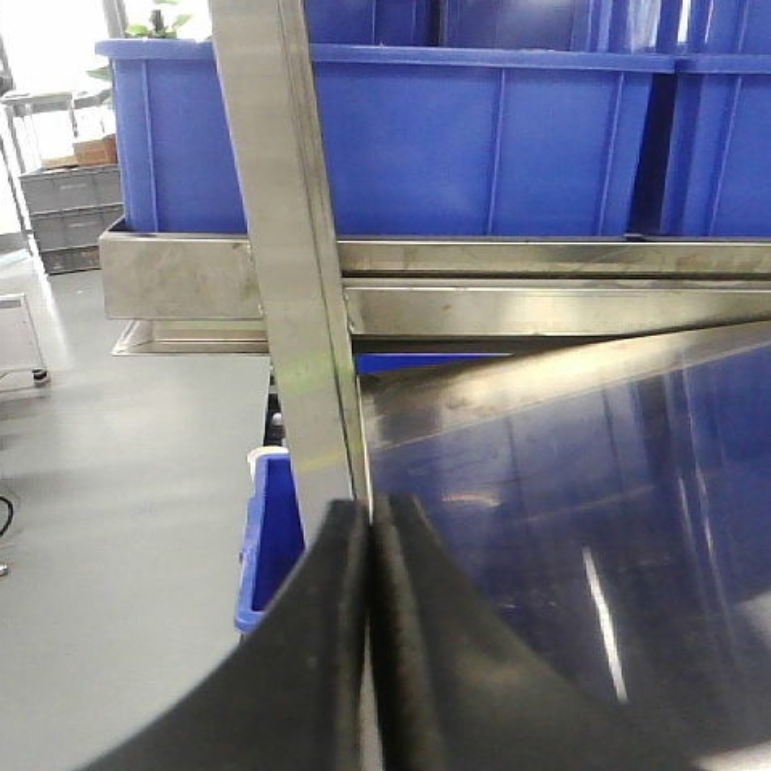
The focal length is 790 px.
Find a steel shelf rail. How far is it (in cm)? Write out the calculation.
Pixel: (596, 289)
Edge pixels: (623, 281), (623, 334)
Size in the image = 334 - 281 = 53 px
Real size ≈ 4.3 cm
Distance = focal length · real size / size in the image = 790 · 4.3 / 53 = 64.1 cm
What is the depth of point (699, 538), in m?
0.392
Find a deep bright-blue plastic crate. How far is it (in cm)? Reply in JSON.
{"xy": [403, 145], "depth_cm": 67.7}
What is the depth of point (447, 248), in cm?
65.6
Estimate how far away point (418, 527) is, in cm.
10.5
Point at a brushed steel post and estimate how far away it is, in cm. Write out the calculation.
Pixel: (283, 241)
Edge pixels: (255, 272), (338, 260)
Size in the image = √((338 - 255)² + (272 - 260)²) = 84 px
Real size ≈ 6.4 cm
Distance = focal length · real size / size in the image = 790 · 6.4 / 84 = 60.2 cm
